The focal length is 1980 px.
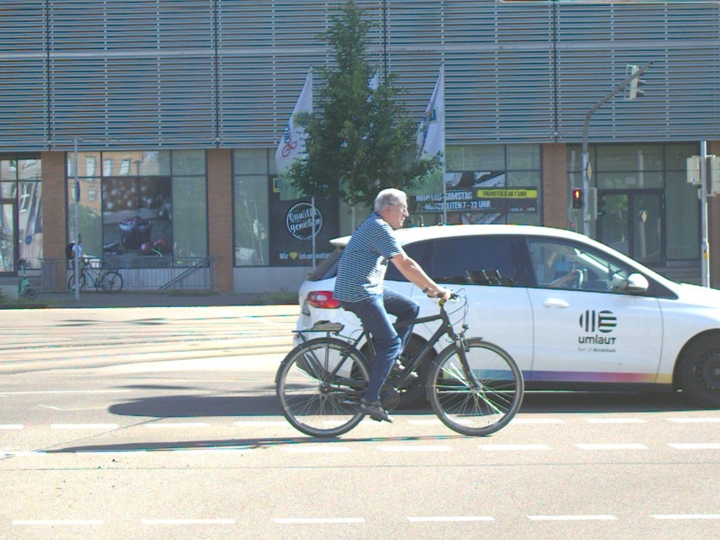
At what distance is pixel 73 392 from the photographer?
18126mm

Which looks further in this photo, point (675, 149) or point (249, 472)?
point (675, 149)

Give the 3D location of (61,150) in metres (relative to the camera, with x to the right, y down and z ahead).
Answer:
(-9.59, -3.82, 63.26)

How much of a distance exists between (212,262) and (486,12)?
38.6ft

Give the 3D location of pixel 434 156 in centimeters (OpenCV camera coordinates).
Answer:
(230, -349, 6129)

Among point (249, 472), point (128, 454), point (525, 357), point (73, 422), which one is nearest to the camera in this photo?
point (249, 472)

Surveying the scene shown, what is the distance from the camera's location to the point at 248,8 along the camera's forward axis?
62672 mm

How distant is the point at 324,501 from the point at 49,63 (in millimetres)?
53020

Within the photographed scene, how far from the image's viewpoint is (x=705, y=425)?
1558 centimetres

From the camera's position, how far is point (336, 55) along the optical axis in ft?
206

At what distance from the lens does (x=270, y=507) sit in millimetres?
11105

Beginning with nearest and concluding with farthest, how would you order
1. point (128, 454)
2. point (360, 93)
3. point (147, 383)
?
point (128, 454) → point (147, 383) → point (360, 93)

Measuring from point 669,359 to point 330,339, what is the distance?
11.8 feet

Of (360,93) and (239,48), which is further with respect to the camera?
(239,48)

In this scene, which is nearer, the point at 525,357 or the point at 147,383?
the point at 525,357

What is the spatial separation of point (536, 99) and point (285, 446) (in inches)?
1948

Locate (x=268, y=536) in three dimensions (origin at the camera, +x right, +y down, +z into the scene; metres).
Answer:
(-0.47, 1.36, 10.13)

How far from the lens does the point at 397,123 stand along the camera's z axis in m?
54.5

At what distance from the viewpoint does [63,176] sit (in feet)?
208

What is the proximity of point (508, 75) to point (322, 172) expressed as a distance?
34.0 ft

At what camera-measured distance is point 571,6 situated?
6270 cm

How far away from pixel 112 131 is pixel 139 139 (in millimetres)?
967

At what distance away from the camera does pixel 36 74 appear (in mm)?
62942
